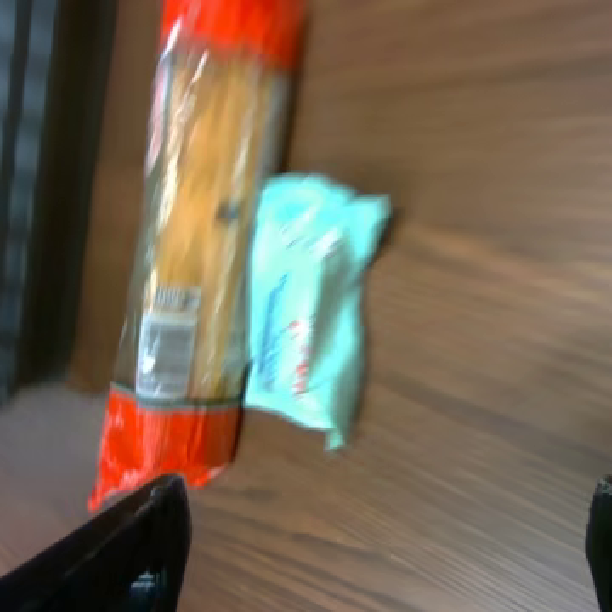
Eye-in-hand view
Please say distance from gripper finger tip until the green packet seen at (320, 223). 18.0 cm
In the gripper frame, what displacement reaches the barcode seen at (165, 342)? 11.3 cm to the left, 6.3 cm down and 17.3 cm forward
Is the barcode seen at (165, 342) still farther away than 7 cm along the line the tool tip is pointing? yes
